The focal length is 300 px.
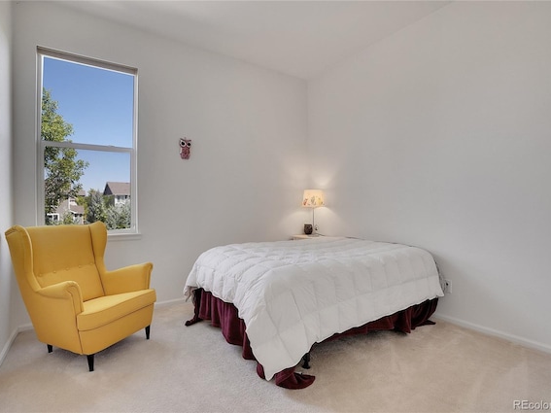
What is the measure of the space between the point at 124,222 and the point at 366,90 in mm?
3197

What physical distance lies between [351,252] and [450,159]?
1.32 m

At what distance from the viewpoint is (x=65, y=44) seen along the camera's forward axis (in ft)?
9.02

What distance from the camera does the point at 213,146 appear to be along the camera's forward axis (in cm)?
364

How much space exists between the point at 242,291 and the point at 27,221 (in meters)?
2.10

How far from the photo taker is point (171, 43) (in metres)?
3.32

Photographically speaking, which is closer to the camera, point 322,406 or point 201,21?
point 322,406

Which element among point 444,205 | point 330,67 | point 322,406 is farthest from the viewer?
point 330,67

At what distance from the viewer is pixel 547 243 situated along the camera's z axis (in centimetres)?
235

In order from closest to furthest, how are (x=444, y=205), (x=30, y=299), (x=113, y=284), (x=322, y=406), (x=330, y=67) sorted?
(x=322, y=406) < (x=30, y=299) < (x=113, y=284) < (x=444, y=205) < (x=330, y=67)

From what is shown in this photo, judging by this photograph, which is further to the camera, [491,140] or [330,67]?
[330,67]

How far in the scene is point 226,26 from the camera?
10.2 feet

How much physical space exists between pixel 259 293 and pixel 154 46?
2.95 meters

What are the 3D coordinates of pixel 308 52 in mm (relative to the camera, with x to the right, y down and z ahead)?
(406, -1910, 3726)

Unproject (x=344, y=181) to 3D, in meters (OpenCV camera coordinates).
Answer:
(0.90, -0.33, 3.97)

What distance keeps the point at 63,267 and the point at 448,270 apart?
133 inches

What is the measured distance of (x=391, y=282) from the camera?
245cm

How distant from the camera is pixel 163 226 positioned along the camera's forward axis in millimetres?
3271

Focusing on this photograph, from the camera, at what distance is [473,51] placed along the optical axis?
275 centimetres

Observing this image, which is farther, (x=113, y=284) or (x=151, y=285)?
(x=151, y=285)

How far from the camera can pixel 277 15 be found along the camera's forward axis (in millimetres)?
2948

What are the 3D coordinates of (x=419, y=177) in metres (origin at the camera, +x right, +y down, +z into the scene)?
(1.49, -0.30, 3.15)

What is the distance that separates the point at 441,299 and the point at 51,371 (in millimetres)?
3273
